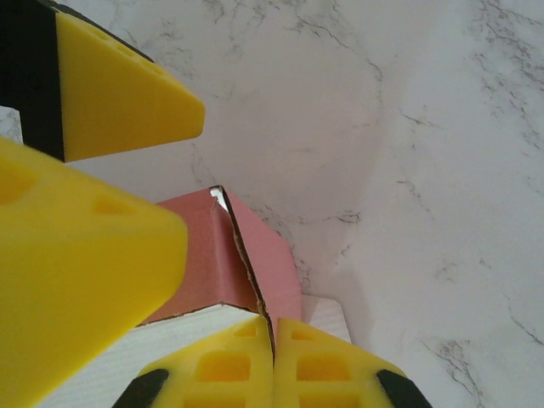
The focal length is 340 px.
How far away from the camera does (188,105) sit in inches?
5.48

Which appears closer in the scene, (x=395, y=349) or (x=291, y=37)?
(x=395, y=349)

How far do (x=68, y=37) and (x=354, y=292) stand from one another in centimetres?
17.6

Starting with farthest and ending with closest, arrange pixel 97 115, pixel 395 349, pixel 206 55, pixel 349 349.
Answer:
pixel 206 55 → pixel 395 349 → pixel 97 115 → pixel 349 349

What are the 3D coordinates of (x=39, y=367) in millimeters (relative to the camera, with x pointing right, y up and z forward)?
(-29, -20, 41)

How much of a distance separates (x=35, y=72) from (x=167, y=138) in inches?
2.07

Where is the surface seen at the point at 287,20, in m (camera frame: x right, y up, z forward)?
(0.011, 0.132, 0.236)

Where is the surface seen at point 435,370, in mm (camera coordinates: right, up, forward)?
(84, -84, 170)

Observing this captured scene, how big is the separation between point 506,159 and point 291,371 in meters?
0.184

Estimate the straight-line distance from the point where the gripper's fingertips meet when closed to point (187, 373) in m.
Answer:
0.035

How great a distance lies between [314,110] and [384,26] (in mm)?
74

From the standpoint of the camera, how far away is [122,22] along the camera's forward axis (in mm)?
271

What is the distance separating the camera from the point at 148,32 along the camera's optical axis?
0.861 feet

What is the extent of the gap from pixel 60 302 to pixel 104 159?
0.757 ft

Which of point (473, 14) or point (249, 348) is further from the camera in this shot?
point (473, 14)

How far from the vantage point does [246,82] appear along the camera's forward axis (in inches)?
9.15

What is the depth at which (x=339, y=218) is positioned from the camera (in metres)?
0.198

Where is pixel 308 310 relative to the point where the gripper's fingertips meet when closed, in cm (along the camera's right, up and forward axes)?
(2.0, -2.3, 9.6)

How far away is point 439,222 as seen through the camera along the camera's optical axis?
0.185m

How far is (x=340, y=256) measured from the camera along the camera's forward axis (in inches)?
7.59

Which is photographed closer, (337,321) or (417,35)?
(337,321)

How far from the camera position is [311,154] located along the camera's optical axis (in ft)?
0.689

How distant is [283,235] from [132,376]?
0.125 metres

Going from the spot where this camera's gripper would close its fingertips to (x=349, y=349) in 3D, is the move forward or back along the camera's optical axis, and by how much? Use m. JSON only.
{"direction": "back", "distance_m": 0.021}

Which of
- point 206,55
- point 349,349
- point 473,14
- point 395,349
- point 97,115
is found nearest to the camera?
point 349,349

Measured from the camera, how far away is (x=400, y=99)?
0.205m

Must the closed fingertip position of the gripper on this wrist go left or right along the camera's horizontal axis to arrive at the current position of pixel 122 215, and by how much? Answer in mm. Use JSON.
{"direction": "left", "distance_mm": 23}
